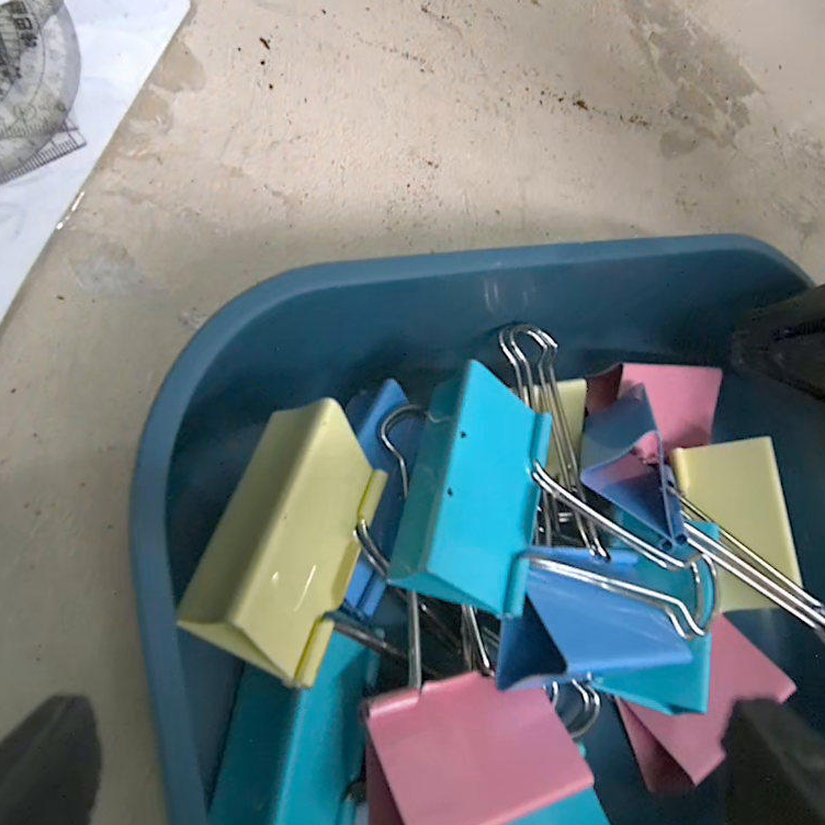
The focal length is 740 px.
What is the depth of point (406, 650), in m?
0.184
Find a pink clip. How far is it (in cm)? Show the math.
Position in the image: (676, 743)
Edge pixels: (636, 761), (762, 654)
Size in pixels = sqrt((762 - 636)^2 + (761 - 654)^2) = 165 px
Physical size ≈ 5.0 cm
Depth = focal length * physical size / size in pixels = 740 * 5.0 / 165 = 22.4 cm
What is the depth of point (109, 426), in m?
0.181
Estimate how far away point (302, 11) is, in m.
0.261
